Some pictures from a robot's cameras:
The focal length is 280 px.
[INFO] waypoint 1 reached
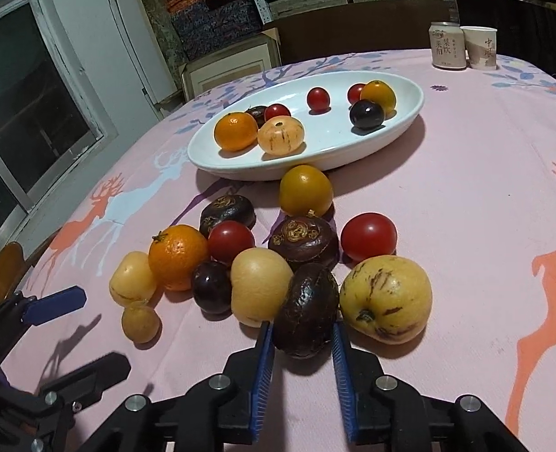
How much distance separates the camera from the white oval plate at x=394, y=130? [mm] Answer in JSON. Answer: {"answer_mm": 190}
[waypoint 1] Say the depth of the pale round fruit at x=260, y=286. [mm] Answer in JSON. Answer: {"answer_mm": 130}
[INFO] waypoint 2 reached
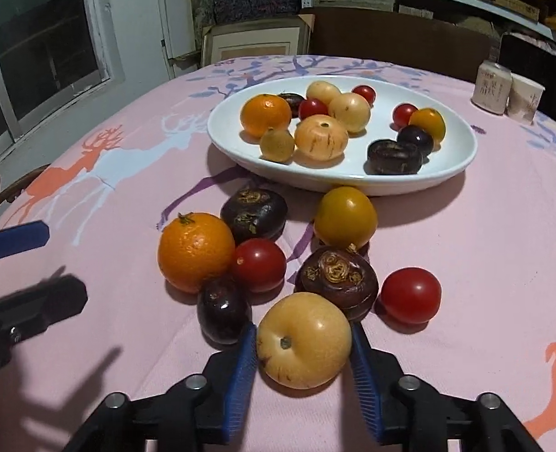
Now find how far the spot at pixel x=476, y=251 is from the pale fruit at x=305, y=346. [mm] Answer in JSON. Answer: {"answer_mm": 141}
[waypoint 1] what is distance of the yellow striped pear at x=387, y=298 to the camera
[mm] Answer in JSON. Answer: {"answer_mm": 98}
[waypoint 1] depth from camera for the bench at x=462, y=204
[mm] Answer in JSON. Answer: {"answer_mm": 161}
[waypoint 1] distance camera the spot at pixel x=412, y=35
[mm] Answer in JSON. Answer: {"answer_mm": 951}
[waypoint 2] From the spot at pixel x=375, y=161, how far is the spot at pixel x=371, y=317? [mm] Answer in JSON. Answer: {"answer_mm": 117}
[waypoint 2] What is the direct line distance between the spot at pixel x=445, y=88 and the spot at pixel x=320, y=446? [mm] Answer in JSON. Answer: {"answer_mm": 577}
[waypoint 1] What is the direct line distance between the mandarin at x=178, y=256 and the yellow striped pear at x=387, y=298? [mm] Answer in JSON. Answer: {"answer_mm": 127}
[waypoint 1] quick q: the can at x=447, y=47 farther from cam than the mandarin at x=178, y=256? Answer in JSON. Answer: {"answer": true}
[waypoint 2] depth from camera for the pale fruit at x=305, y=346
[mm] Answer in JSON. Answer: {"answer_mm": 99}
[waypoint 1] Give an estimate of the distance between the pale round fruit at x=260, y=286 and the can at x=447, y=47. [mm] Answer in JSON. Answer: {"answer_mm": 504}
